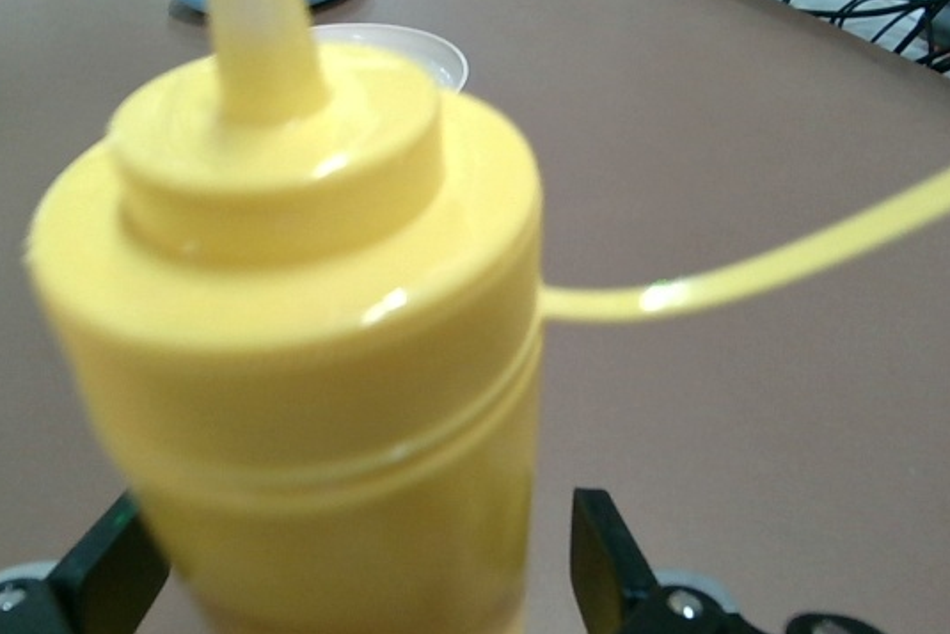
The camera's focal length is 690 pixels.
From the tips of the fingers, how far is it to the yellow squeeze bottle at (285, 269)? 10.4 cm
